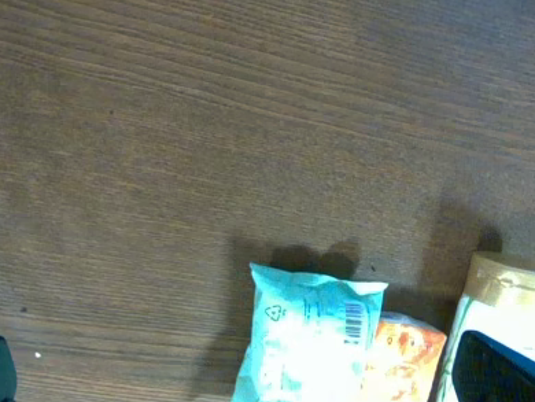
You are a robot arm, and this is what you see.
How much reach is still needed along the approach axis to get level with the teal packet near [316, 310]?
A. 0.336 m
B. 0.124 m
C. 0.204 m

B. 0.124 m

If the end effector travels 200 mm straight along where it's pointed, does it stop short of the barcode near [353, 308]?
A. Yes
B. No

B. No

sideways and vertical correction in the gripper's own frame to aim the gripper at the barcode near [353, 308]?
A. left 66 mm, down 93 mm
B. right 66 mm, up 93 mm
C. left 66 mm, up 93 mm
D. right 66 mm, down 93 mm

D. right 66 mm, down 93 mm

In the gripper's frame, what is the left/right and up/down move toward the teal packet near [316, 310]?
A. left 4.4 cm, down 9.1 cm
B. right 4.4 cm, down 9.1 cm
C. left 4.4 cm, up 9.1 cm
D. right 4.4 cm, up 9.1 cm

B. right 4.4 cm, down 9.1 cm

